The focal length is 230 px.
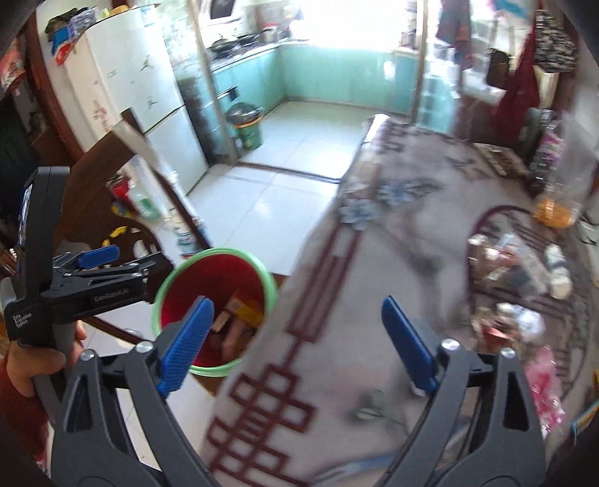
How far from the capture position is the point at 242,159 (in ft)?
5.85

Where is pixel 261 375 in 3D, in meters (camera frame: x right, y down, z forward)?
(-0.044, 0.164, 0.231)

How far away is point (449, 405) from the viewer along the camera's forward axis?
4.0 cm

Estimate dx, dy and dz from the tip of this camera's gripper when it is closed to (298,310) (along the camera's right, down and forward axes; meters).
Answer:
(-0.001, 0.057, 0.148)

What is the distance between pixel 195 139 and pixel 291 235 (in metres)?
1.04

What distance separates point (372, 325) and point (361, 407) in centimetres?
10.2

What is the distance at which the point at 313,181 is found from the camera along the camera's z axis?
60.00 inches

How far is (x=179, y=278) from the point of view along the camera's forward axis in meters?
0.42

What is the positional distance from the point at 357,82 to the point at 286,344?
255.4 cm

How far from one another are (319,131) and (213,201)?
3.701 ft

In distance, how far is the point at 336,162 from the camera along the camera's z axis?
1633mm

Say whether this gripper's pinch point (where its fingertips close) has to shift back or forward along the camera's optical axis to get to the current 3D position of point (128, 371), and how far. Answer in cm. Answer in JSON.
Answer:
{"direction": "back", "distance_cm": 7.8}

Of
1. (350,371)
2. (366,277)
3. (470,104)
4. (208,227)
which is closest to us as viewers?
(350,371)

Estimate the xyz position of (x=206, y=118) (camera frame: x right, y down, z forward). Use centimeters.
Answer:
(-69.4, -87.3, 147.7)

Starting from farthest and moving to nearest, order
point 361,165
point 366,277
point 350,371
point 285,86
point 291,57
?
point 285,86 → point 291,57 → point 361,165 → point 366,277 → point 350,371

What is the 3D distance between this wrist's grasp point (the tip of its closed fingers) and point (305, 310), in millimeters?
158

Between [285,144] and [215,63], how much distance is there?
1009 mm

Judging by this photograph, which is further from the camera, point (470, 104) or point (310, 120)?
point (310, 120)

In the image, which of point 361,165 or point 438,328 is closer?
point 438,328

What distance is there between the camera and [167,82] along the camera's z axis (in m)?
1.05

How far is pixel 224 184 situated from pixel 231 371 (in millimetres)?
1522

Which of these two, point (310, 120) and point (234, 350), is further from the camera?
point (310, 120)

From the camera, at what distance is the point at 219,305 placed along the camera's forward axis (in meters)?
0.53

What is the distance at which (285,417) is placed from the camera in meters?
0.20

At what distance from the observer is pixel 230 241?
1294 mm

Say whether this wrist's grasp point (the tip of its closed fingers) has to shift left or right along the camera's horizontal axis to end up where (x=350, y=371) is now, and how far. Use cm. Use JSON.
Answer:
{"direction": "right", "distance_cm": 5.8}

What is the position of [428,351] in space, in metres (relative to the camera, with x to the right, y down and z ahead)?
(0.047, 0.042, 0.066)
